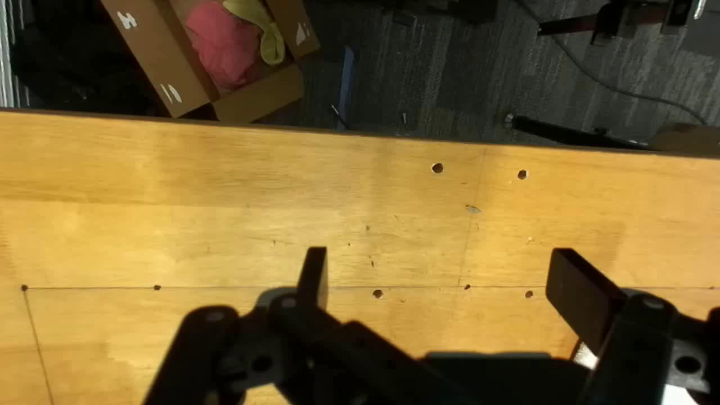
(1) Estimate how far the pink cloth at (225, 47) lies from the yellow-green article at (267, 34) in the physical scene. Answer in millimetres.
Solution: 112 millimeters
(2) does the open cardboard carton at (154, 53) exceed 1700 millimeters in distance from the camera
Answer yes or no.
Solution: no
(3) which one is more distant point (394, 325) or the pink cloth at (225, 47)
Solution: the pink cloth at (225, 47)
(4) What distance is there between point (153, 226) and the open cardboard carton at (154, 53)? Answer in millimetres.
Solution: 693 millimeters
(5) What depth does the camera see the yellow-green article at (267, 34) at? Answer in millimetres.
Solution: 996 millimeters
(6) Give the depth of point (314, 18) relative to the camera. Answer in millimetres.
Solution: 1092 millimeters
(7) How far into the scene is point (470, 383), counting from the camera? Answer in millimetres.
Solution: 85 millimeters
